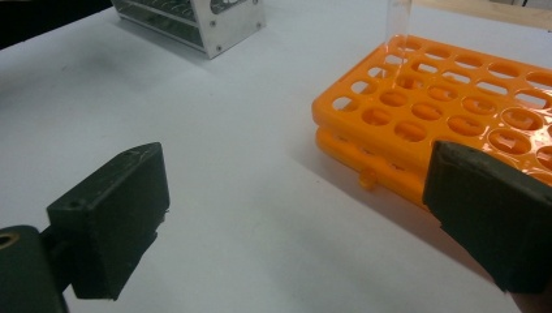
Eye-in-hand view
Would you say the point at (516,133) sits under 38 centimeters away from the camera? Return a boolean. True
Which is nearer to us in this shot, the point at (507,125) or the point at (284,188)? point at (507,125)
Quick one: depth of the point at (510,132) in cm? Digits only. 15.8
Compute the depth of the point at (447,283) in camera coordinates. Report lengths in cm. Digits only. 15.6
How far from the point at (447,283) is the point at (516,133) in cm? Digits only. 9.2
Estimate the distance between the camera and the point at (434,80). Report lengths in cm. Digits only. 19.5
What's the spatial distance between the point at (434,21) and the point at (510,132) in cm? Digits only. 24.6
